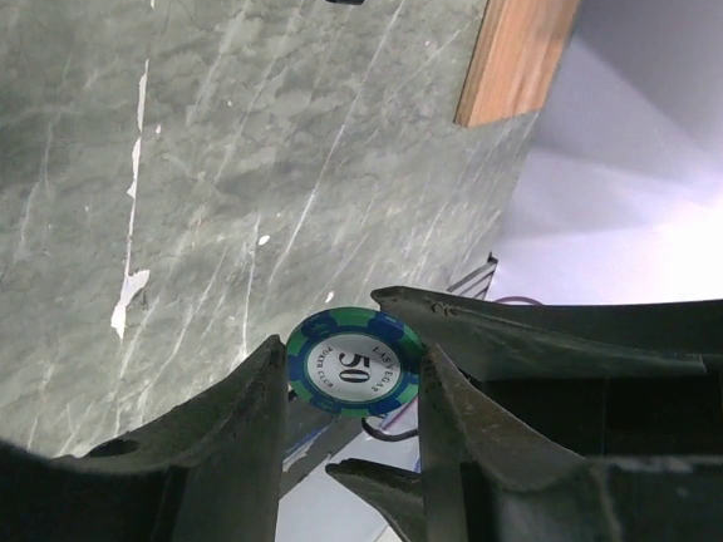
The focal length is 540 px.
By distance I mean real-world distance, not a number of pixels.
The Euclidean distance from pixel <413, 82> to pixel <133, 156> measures 213mm.
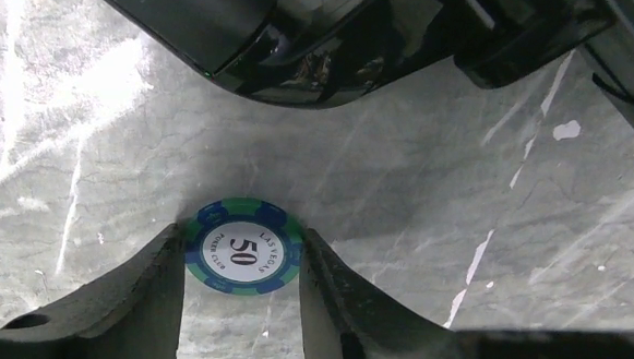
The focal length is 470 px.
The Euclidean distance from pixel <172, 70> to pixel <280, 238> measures 59mm.
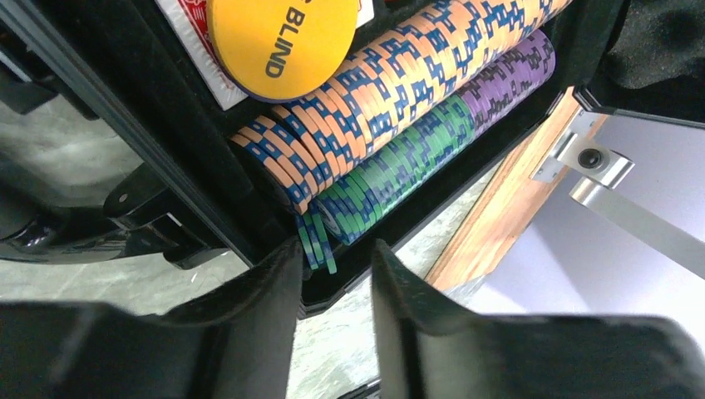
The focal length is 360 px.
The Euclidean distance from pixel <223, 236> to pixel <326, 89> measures 62mm.
